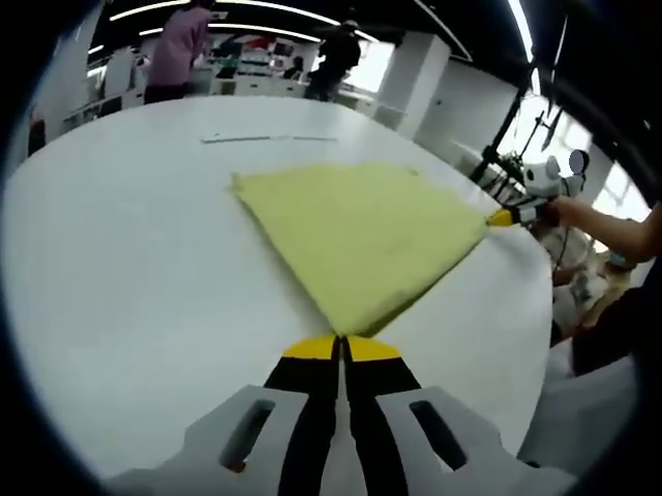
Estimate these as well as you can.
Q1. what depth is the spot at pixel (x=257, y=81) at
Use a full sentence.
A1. Along the camera's viewing axis, the spot at pixel (x=257, y=81) is 164.8cm out.

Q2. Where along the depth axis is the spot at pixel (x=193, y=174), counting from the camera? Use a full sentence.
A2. From the lens, the spot at pixel (x=193, y=174) is about 21.9cm away.

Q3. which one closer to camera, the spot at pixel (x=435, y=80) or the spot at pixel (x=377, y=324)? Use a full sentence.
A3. Of the spot at pixel (x=377, y=324) and the spot at pixel (x=435, y=80), the one nearer the lens is the spot at pixel (x=377, y=324).

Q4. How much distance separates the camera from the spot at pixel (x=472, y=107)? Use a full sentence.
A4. The camera is separated from the spot at pixel (x=472, y=107) by 335.9cm.

